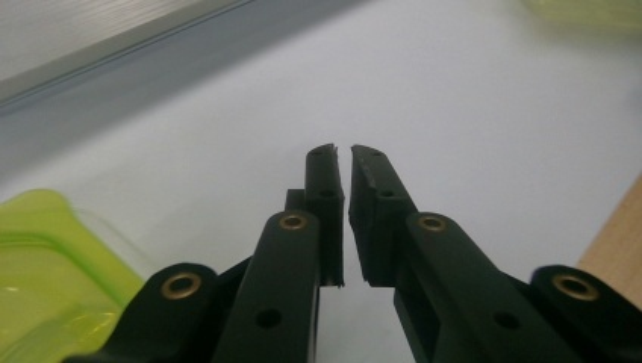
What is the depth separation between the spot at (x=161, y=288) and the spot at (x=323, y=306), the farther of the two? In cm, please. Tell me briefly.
8.4 centimetres more distance.
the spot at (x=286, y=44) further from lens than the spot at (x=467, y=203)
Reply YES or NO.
YES
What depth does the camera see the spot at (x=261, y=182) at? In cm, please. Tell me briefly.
Approximately 16.7 centimetres.
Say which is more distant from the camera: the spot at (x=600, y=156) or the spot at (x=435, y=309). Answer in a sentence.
The spot at (x=600, y=156) sits farther back.
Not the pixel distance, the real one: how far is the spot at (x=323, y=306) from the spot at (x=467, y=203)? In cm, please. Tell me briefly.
9.5 centimetres or so.
